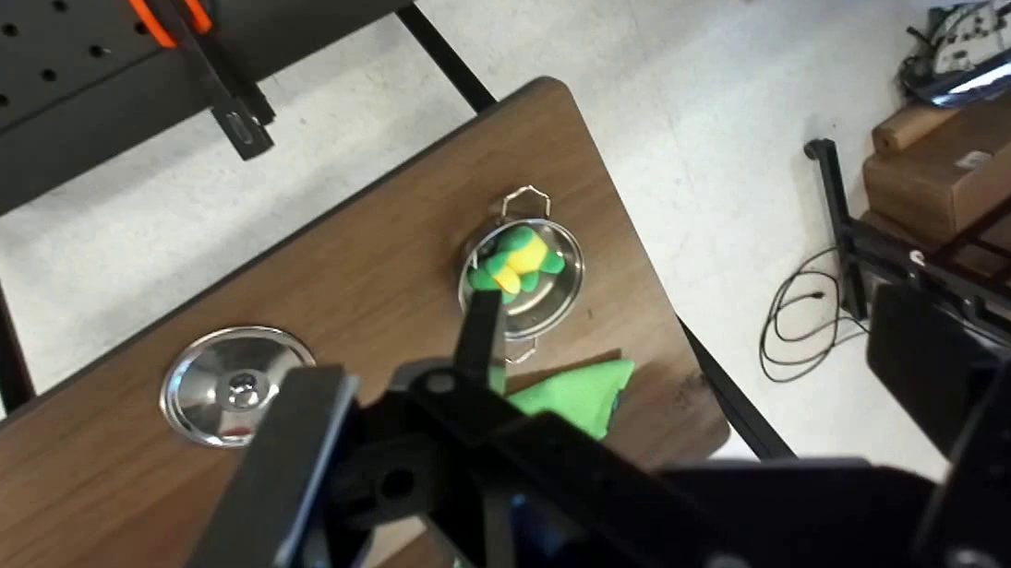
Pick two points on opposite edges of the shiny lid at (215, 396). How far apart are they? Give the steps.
Physical size ≈ 9.5 cm
Endpoints: (184, 435), (272, 328)
Size in the image = √((272 − 184)² + (435 − 328)²) = 139 px
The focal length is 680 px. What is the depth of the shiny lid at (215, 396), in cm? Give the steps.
Depth = focal length × physical size / size in the image = 680 × 9.5 / 139 = 46.5 cm
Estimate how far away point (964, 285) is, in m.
1.366
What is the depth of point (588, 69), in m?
1.312
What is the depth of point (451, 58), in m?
1.006
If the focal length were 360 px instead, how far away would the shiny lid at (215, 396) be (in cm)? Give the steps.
Depth = focal length × physical size / size in the image = 360 × 9.5 / 139 = 24.6 cm
